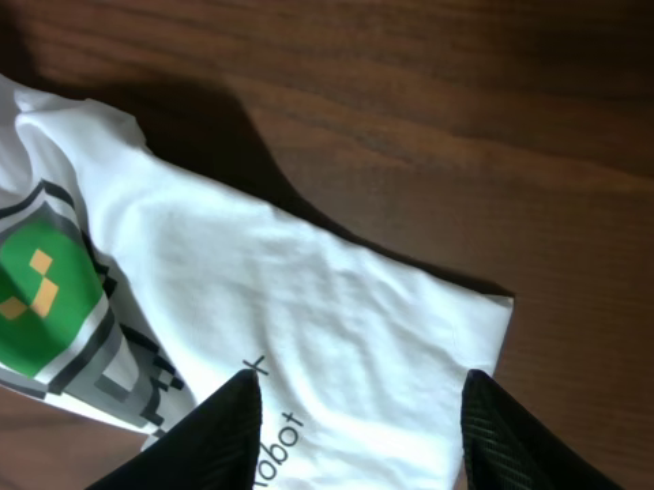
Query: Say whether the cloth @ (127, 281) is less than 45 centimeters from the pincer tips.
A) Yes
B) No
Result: A
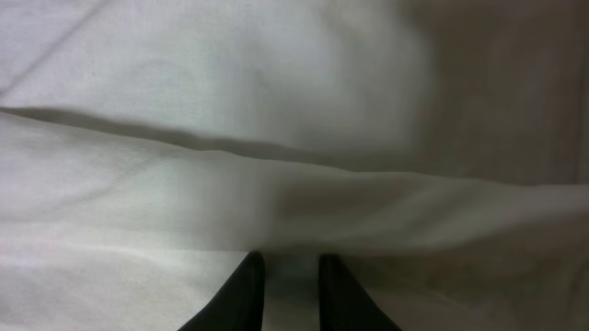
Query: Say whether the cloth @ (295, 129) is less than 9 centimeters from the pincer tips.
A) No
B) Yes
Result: B
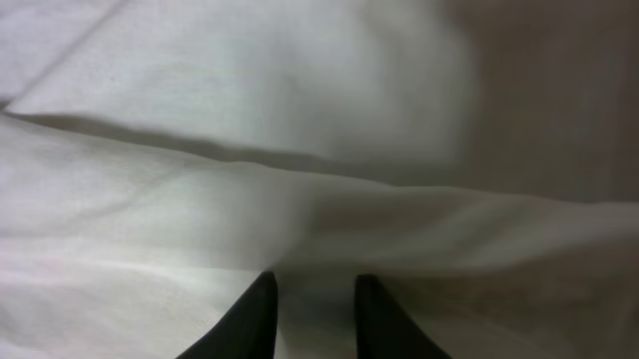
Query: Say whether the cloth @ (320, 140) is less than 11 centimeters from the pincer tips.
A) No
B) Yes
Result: B
